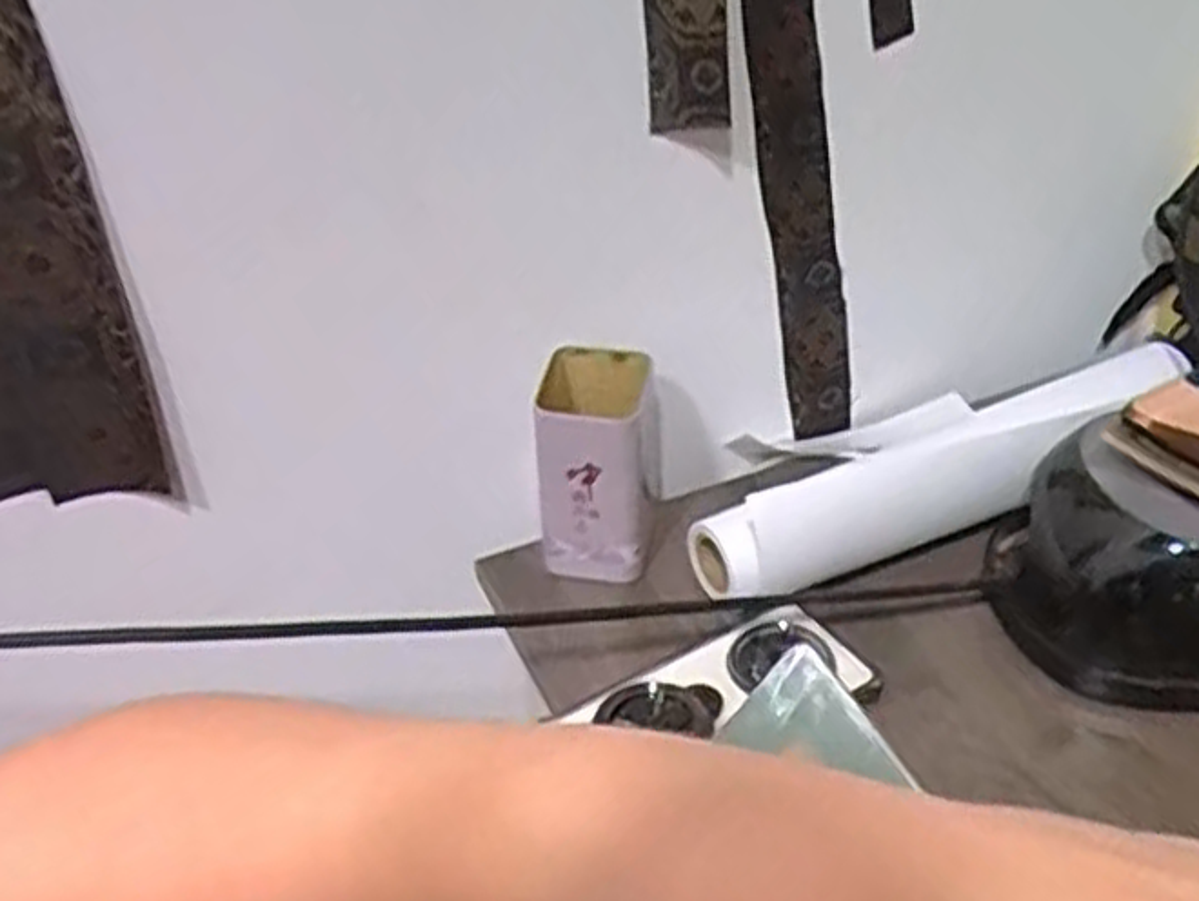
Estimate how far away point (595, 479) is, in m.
0.64
